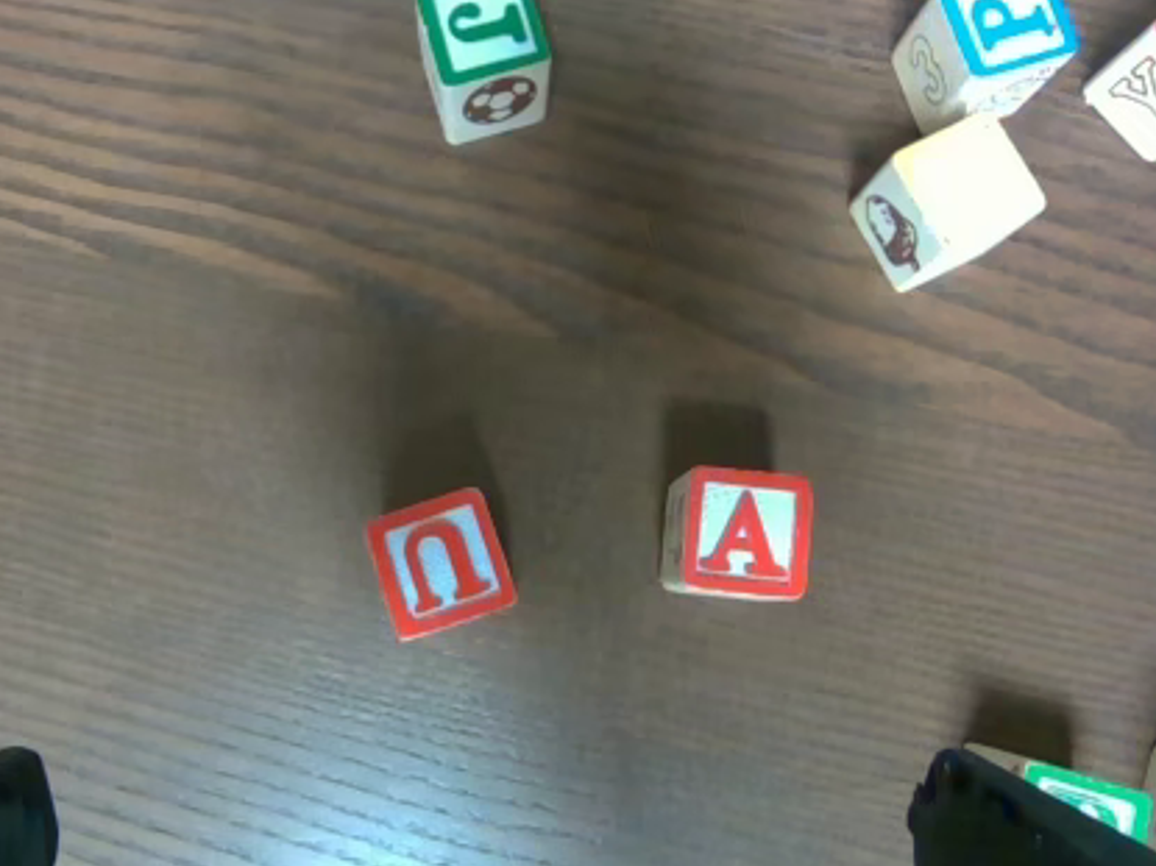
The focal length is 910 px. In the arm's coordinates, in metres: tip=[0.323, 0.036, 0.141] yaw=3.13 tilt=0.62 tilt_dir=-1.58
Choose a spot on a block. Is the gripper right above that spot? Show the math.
Block: pixel (433, 541)
Where the gripper would land: (472, 701)
Gap right in the image ≈ -0.009 m
Gap up in the image ≈ 0.040 m
Image right, in the arm's axes = (cos(yaw), sin(yaw)) = (cos(3.13), sin(3.13)) = (-1.000, 0.012)
Image up, in the arm's axes = (-sin(yaw), cos(yaw)) = (-0.012, -1.000)
Move = gap right · image right + gap up · image up = -0.009 · (-1.000, 0.012) + 0.040 · (-0.012, -1.000) = (0.009, -0.040) m
New position = tip + move = (0.323, 0.036) + (0.009, -0.040) = (0.332, -0.004) m
Distance to move = √(0.009² + (-0.040)²) = 0.041 m
Lined up (within 0.02 m)? 0.041 ≥ 0.02, so no
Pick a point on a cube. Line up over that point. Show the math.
Cube: pixel (483, 40)
Where the gripper would land: (472, 701)
Gap right in the image ≈ 0.002 m
Gap up in the image ≈ 0.171 m
Image right, in the arm's axes = (cos(yaw), sin(yaw)) = (cos(3.13), sin(3.13)) = (-1.000, 0.012)
Image up, in the arm's axes = (-sin(yaw), cos(yaw)) = (-0.012, -1.000)
Move = gap right · image right + gap up · image up = 0.002 · (-1.000, 0.012) + 0.171 · (-0.012, -1.000) = (-0.004, -0.171) m
New position = tip + move = (0.323, 0.036) + (-0.004, -0.171) = (0.319, -0.135) m
Distance to move = √((-0.004)² + (-0.171)²) = 0.171 m
Lined up to begin with (within 0.02 m)? 0.171 ≥ 0.02, so no
